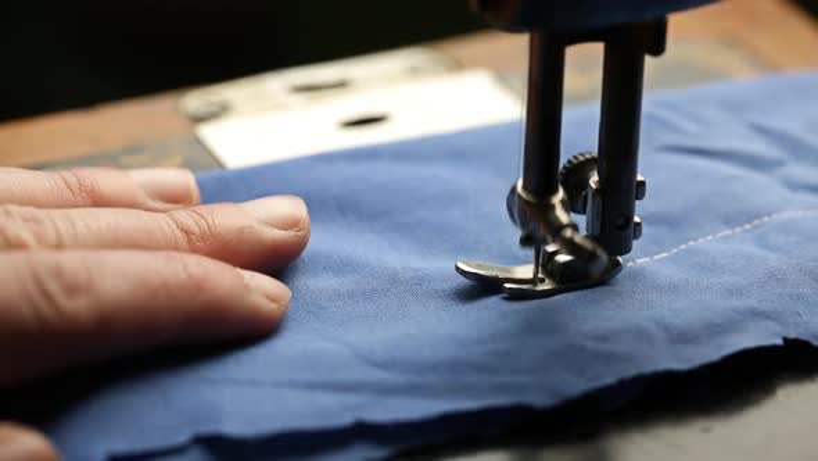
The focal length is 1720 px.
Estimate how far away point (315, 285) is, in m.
0.326
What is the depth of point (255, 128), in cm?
39.1
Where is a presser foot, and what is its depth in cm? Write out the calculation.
Pixel: (538, 275)
Edge pixels: (458, 272), (619, 272)
Size in pixels = 619 − 458 = 161 px
Actual size ≈ 3.0 cm
Distance = focal length × actual size / size in pixels = 1720 × 3.0 / 161 = 32.0 cm
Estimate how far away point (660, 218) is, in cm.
34.5
